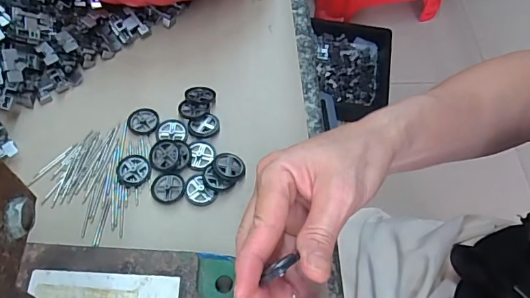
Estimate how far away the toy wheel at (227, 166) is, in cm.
36.3
